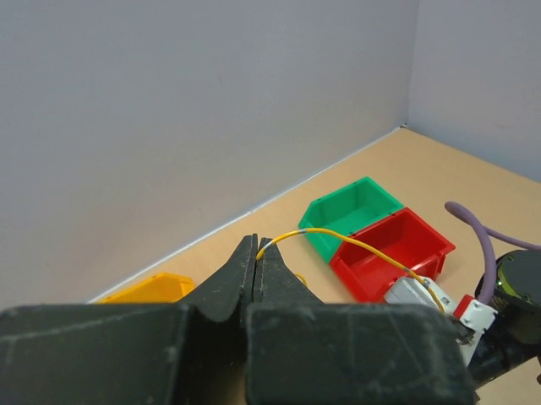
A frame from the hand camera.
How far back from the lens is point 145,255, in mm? 726 mm
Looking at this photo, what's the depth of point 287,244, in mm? 717 mm
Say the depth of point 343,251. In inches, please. 23.8 in
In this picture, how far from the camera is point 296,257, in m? 0.686 m
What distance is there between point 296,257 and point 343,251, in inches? 4.6 in
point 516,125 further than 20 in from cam yes
